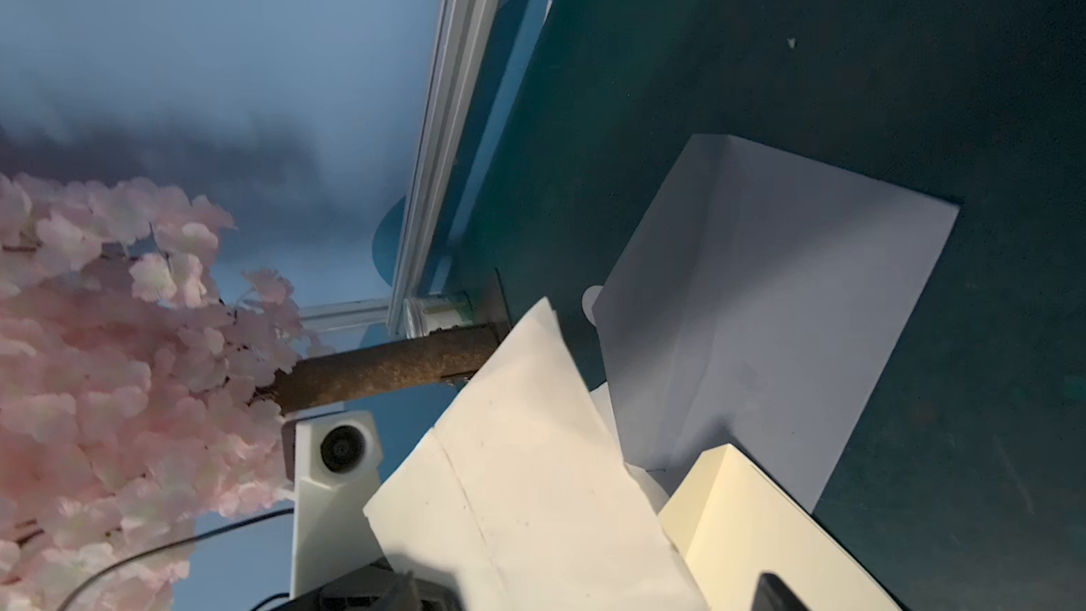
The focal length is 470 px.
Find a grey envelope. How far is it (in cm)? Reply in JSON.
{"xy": [771, 271], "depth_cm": 22.7}
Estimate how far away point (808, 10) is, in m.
0.194
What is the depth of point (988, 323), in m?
0.157
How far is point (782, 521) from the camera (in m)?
0.244
